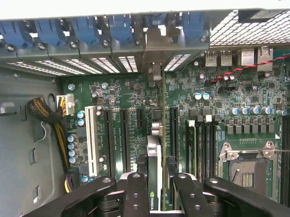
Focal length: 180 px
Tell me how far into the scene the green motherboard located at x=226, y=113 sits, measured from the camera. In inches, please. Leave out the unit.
8.8

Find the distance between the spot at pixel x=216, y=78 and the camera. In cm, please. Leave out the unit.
19.8

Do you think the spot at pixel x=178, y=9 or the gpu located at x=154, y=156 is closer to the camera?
spot at pixel x=178, y=9

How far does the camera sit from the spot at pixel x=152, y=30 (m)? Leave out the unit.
0.111

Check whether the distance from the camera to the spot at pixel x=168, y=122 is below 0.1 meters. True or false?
False.

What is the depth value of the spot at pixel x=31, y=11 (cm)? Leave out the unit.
7.0

